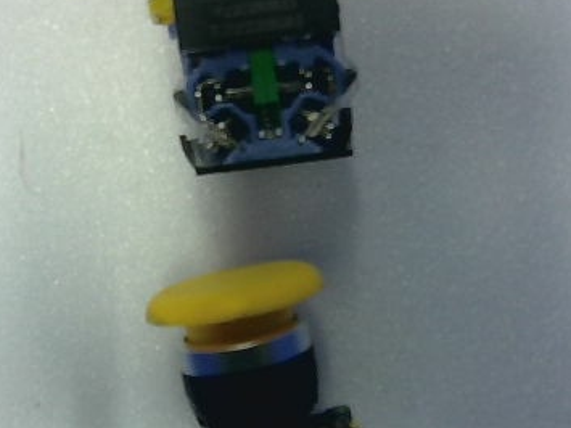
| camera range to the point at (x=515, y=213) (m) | 0.184 |
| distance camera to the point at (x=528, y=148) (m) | 0.184 |
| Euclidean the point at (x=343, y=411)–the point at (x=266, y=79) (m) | 0.078 |
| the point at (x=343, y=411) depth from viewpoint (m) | 0.173 |
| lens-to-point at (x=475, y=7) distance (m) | 0.183 |
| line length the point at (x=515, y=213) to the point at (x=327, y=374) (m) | 0.059 |
